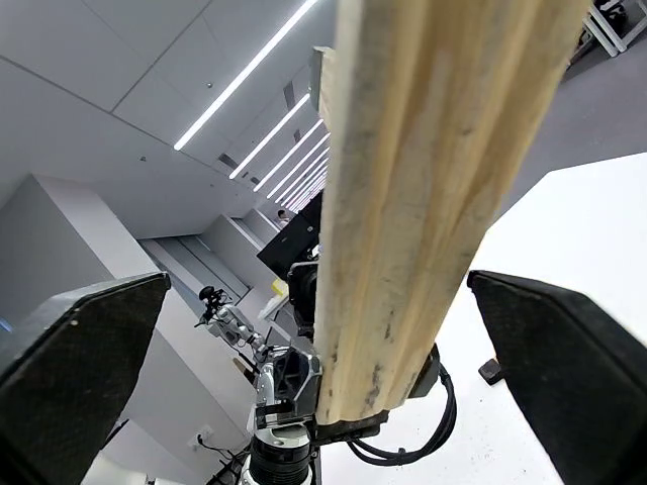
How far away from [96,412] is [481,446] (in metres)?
0.378

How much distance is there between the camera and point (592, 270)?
393 mm

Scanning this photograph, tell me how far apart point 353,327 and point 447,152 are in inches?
2.31

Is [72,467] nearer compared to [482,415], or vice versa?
[72,467]

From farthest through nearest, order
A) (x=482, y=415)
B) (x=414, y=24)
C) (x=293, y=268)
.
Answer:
(x=482, y=415) > (x=293, y=268) > (x=414, y=24)

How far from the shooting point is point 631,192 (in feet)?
1.431

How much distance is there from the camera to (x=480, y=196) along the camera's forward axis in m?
0.077

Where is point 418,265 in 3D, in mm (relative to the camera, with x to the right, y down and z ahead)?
(27, 1, 86)

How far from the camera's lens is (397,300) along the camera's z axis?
0.093 m

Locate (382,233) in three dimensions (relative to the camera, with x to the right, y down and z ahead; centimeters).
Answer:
(1.6, -0.7, 7.8)

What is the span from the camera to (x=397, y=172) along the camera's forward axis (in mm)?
67

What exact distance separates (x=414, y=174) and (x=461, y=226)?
2.8 centimetres

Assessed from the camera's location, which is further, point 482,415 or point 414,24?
point 482,415

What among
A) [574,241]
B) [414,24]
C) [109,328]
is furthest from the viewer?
[574,241]

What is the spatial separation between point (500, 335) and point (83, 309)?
0.320 feet

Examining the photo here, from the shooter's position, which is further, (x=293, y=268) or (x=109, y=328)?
(x=293, y=268)

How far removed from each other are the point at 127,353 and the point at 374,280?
2.62 inches

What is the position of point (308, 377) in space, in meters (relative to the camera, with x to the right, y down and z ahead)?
(-0.005, 0.047, 0.123)

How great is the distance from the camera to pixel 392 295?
0.092m

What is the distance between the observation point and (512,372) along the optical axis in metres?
0.077

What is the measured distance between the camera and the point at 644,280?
32.6 centimetres

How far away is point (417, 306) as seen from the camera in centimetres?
9.6
